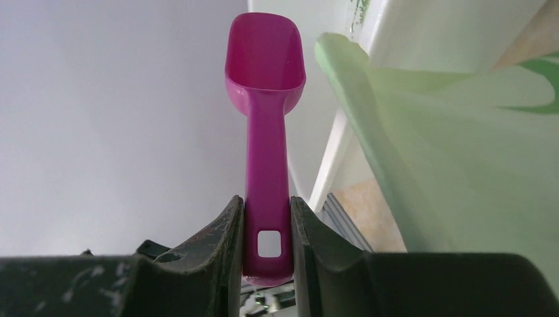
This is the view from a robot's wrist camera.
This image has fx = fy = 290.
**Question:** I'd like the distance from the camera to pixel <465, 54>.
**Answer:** The camera is 18.7cm from pixel <465, 54>.

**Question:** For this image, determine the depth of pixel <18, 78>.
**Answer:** The camera is 46.1cm from pixel <18, 78>.

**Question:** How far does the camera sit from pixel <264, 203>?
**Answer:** It's 13.8cm away.

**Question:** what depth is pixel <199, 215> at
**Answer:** 68.7cm, roughly.

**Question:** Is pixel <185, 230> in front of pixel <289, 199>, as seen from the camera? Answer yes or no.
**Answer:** No.

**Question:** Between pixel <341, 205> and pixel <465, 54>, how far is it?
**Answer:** approx 48.5cm

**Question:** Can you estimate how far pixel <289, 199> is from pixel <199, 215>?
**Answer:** Estimated: 59.1cm.

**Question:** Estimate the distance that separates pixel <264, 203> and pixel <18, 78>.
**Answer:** Around 55.2cm, point to point.

